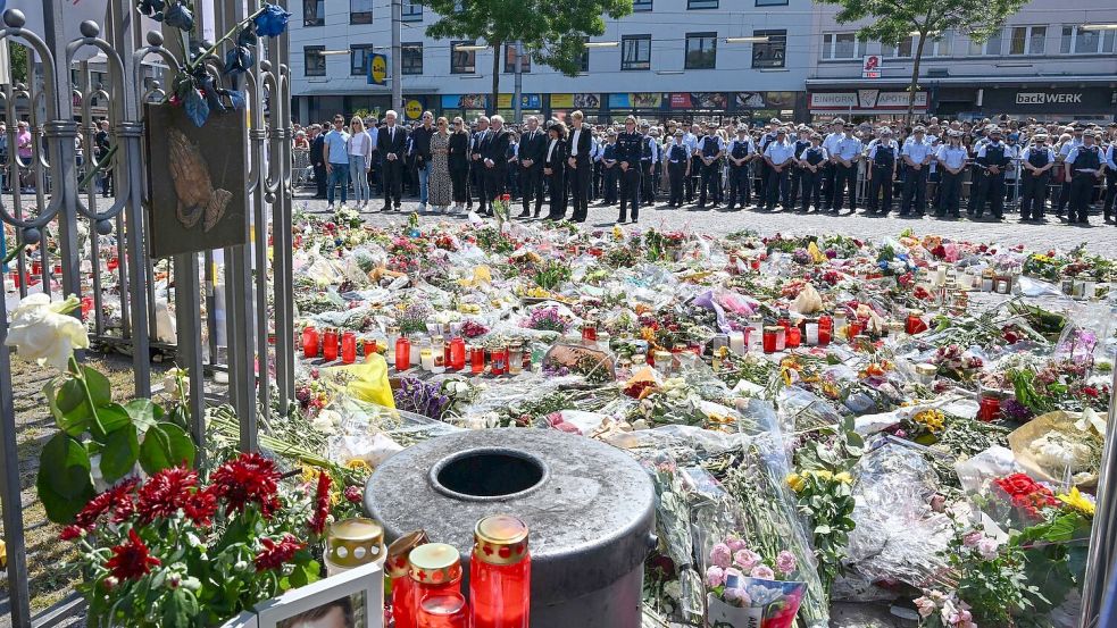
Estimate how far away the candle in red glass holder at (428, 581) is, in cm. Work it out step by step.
Edges: (417, 546), (417, 624)
Real size ~ 18.8 cm
Size in pixels = 624 - 546 = 78 px
Focal length ~ 940 px
Depth = focal length * real size / size in pixels = 940 * 18.8 / 78 = 226.6 cm
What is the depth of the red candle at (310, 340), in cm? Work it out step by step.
Edges: (310, 325), (310, 358)
Real size ~ 24.5 cm
Size in pixels = 358 - 325 = 33 px
Depth = focal length * real size / size in pixels = 940 * 24.5 / 33 = 697.9 cm
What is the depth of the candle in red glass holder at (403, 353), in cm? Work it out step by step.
Edges: (402, 336), (402, 371)
Real size ~ 25.7 cm
Size in pixels = 371 - 336 = 35 px
Depth = focal length * real size / size in pixels = 940 * 25.7 / 35 = 690.2 cm
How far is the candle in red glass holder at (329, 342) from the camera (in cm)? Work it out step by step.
Edges: (330, 328), (329, 361)
Real size ~ 24.7 cm
Size in pixels = sqrt((330 - 329)**2 + (361 - 328)**2) = 33 px
Depth = focal length * real size / size in pixels = 940 * 24.7 / 33 = 703.6 cm
